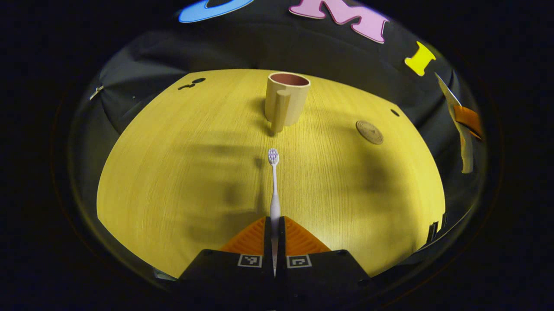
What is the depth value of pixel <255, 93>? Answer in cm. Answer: Measured from the camera, pixel <255, 93> is 33.7 cm away.
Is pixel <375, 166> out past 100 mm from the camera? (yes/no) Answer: Yes.
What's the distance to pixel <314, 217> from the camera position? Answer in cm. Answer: From the viewpoint of this photo, pixel <314, 217> is 17.5 cm away.
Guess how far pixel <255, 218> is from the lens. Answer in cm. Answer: Seen from the camera, pixel <255, 218> lies at a depth of 16.6 cm.
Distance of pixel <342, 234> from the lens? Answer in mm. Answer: Pixel <342, 234> has a depth from the camera of 161 mm.
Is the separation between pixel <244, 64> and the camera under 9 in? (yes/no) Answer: No.
